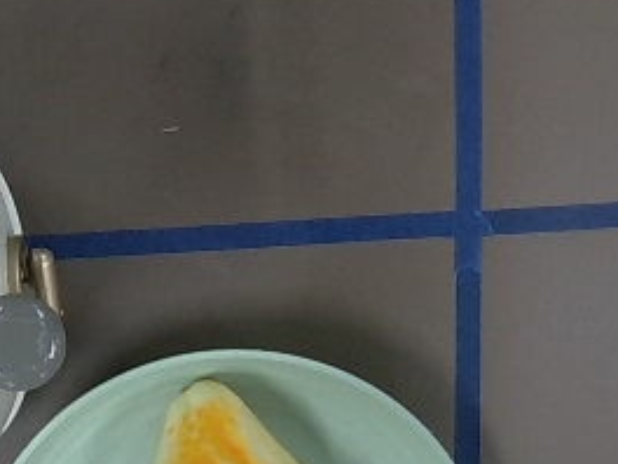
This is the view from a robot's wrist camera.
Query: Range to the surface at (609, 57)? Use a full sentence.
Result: Seen from the camera, the surface at (609, 57) lies at a depth of 427 millimeters.
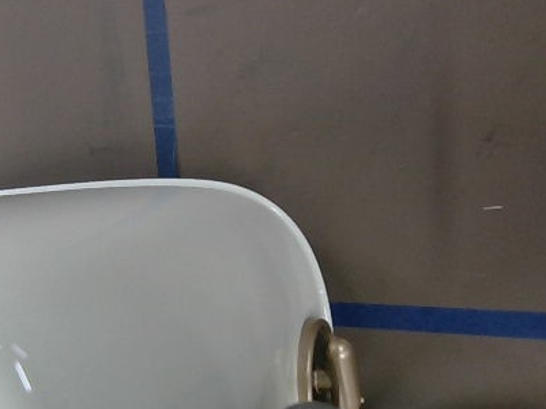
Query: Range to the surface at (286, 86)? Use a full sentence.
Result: Seen from the camera, the surface at (286, 86) lies at a depth of 242 millimeters.
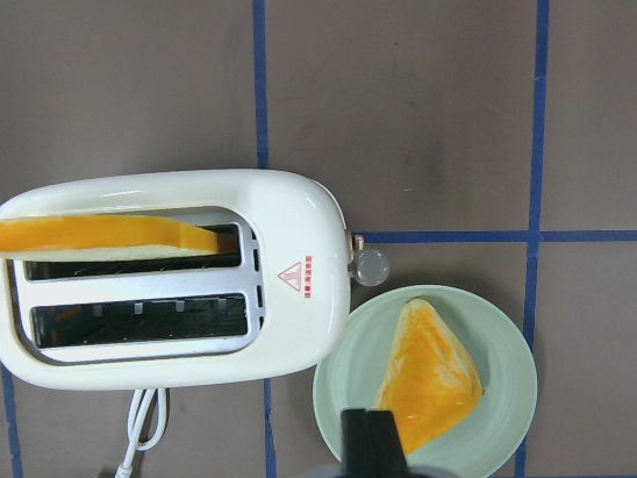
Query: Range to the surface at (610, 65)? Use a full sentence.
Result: Seen from the camera, the surface at (610, 65) lies at a depth of 455 millimeters.
